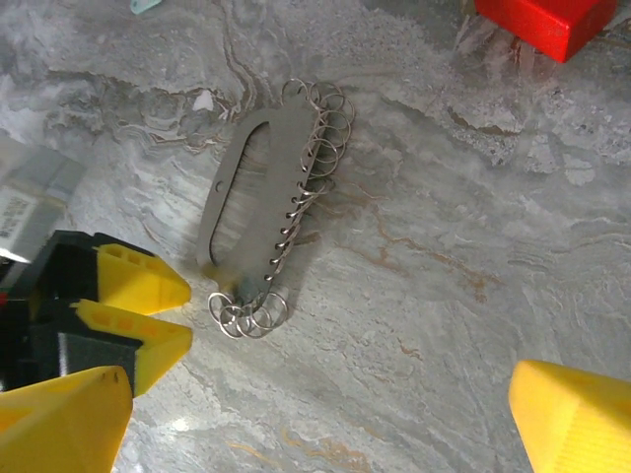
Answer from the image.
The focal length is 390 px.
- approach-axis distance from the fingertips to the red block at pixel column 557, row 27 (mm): 127
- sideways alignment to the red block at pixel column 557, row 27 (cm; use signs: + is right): 11
